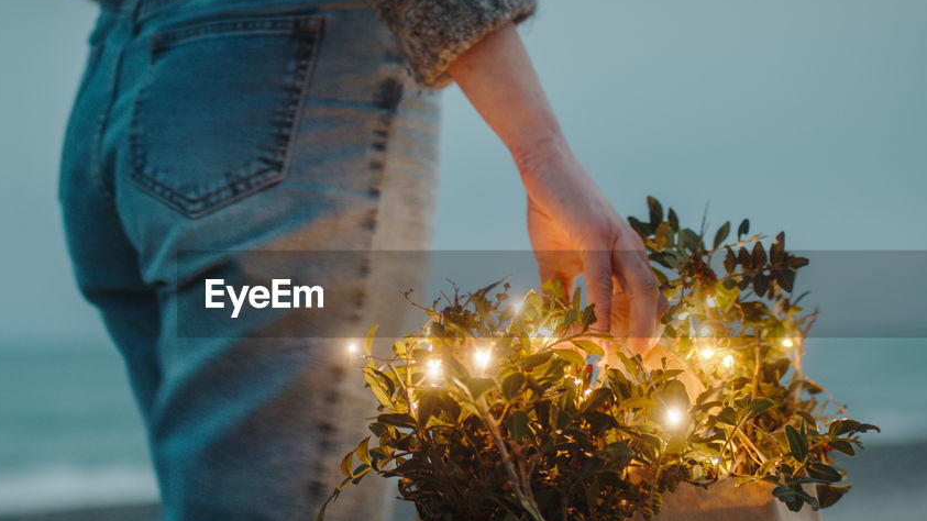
Any idea how far the point at 266,251 is from the jeans back pocket near 221,109? A rough figure will do. Answer in a sentence.

That's roughly 120mm.

I want to know how far the point at 266,251 is from the camera. A rough figure will do. Tell me briefly.

Depth: 705mm.

Estimate depth: the jeans back pocket. A rough figure will do. Tell me briefly.

Close to 723mm.

Measure the point at 373,120 to the point at 416,195, straight line. A rough figure will do. Answer in a sentence.

The distance is about 74mm.

What's the z-distance of the point at 373,120 from the camera? A rough figure will do. Tell me briefly.

Maybe 738mm.

Let me know the depth of the point at 416,195. A rough figure will do. Tell me briefly.

Somewhere near 768mm.

